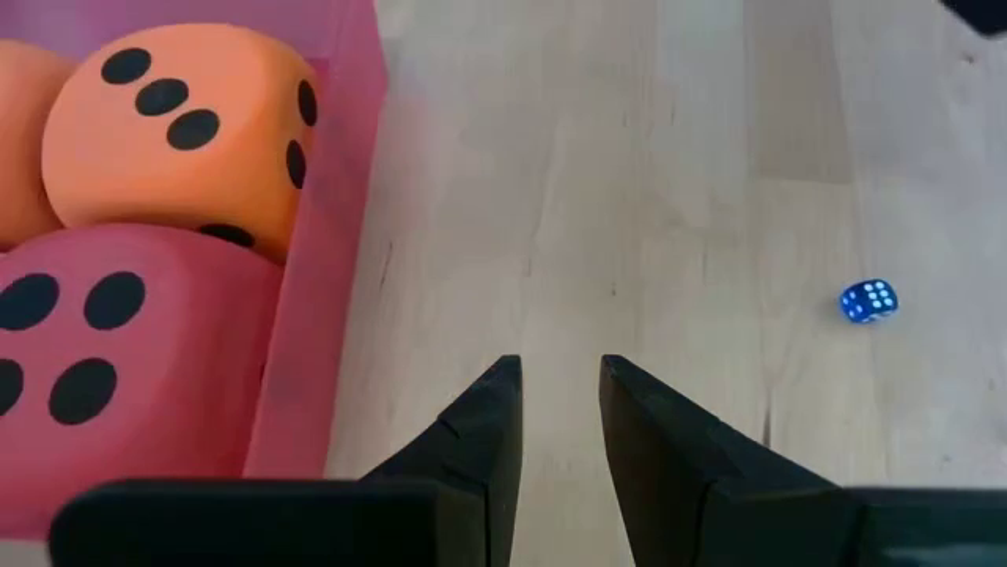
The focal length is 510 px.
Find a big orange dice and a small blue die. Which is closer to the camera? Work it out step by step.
Big orange dice: pixel (183, 117), depth ≈ 17.6 cm
Small blue die: pixel (869, 300), depth ≈ 22.4 cm
Compare the depths: 17.6 < 22.4
Answer: big orange dice
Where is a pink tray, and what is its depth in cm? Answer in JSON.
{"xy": [326, 251], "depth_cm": 20.2}
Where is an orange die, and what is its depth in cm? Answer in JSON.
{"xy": [36, 70], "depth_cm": 19.3}
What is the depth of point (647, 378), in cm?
9.3
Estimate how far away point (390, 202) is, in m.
0.263
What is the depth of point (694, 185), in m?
0.265
